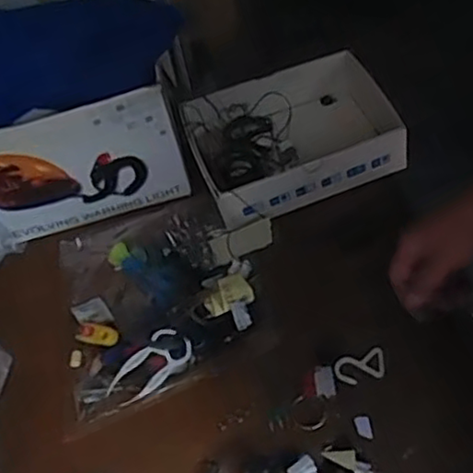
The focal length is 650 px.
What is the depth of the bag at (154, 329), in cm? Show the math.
Opposite edges: (270, 220), (75, 433)
Actual size ≈ 26.2 cm
Size in pixels = √((270 − 75)² + (433 − 220)²) = 289 px
Depth = focal length × actual size ÷ size in pixels = 650 × 26.2 ÷ 289 = 58.9 cm
